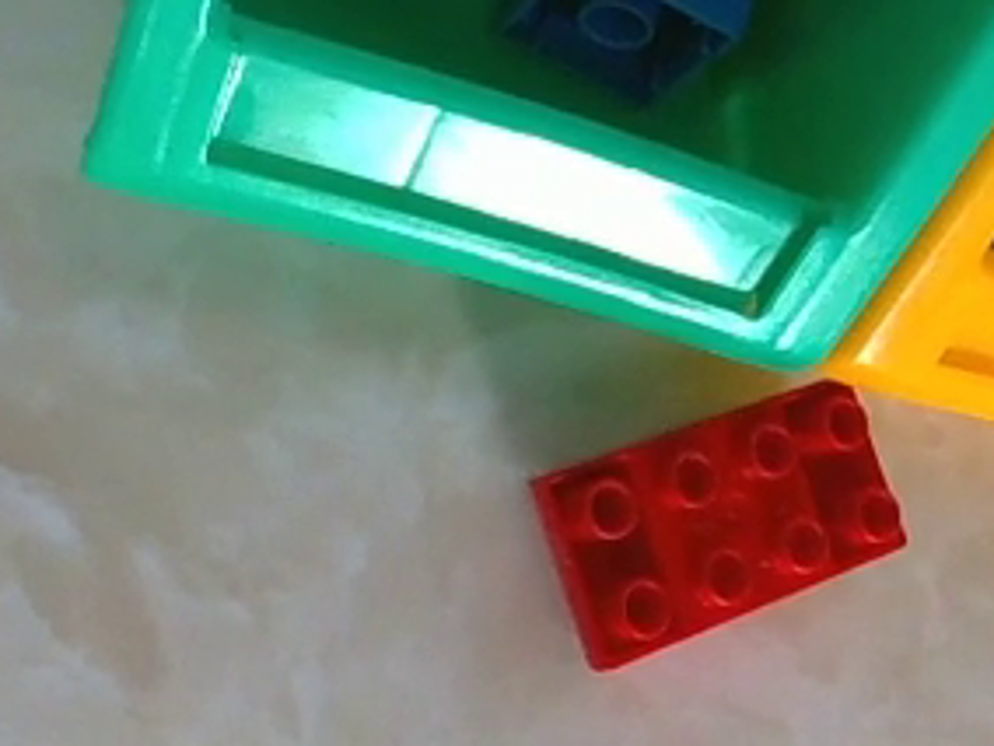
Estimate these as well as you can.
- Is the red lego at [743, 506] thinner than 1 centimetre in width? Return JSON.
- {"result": false}
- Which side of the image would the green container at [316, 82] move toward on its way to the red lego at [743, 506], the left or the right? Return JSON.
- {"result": "right"}
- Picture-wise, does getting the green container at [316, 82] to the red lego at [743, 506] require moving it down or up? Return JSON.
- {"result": "down"}
